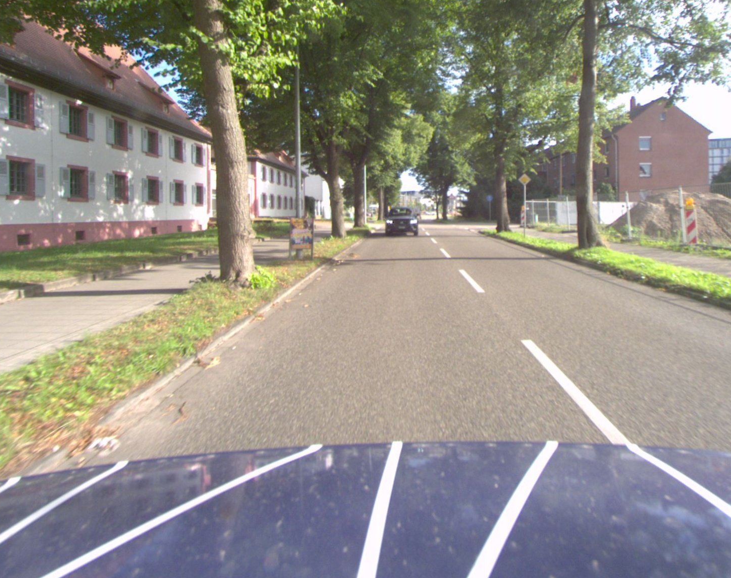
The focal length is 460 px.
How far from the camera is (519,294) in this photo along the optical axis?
856cm

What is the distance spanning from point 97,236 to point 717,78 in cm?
2617

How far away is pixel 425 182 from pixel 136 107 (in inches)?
2161

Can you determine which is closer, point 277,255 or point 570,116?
point 277,255

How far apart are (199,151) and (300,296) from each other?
2972 centimetres

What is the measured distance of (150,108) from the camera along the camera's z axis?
27538 millimetres

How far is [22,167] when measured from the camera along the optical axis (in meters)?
19.3

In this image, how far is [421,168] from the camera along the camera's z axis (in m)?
66.8

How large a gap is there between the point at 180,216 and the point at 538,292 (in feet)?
93.1

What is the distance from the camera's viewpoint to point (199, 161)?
34577 millimetres

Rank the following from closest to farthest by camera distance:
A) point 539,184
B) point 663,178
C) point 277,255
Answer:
point 277,255 → point 663,178 → point 539,184

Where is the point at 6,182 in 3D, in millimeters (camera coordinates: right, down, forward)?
(-13568, -4161, 18116)

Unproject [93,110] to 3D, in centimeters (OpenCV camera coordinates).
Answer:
(-1325, -881, 2238)

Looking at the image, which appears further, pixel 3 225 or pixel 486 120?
pixel 486 120

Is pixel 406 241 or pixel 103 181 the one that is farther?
pixel 103 181

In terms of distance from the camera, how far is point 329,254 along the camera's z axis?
1539 centimetres

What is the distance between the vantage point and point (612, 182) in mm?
45669

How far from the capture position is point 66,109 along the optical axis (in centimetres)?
2066

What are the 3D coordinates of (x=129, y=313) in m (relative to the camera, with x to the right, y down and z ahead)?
(-3.54, 0.31, 7.44)

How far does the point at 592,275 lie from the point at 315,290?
6.65 meters

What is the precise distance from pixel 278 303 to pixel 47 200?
17582 millimetres

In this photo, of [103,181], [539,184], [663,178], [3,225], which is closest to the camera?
[3,225]

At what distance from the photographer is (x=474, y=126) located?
84.4ft
